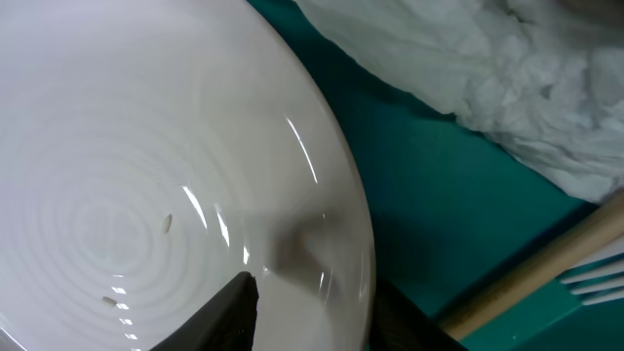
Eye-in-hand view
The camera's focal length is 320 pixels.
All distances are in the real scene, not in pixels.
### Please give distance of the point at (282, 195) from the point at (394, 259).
roughly 4.3 cm

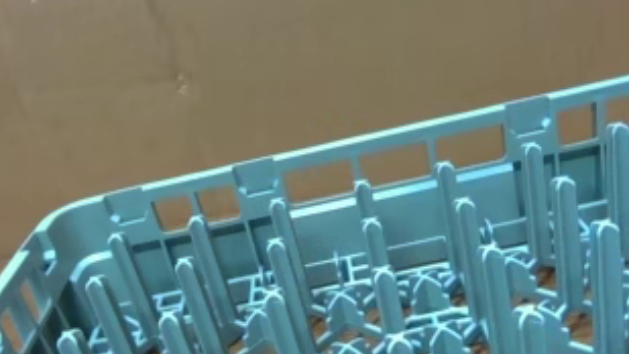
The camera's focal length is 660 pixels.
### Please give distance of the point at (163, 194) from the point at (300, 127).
roughly 18.9 cm

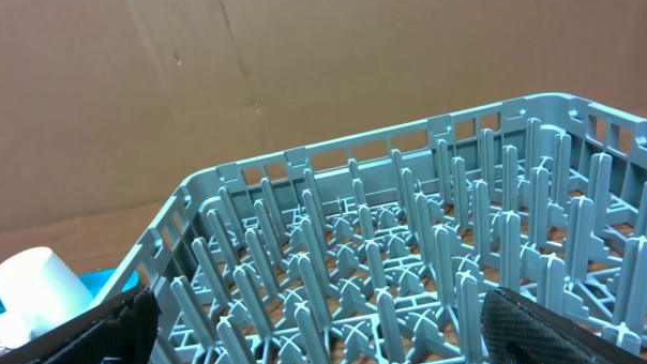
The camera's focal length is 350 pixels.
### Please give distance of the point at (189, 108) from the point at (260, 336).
roughly 42.4 cm

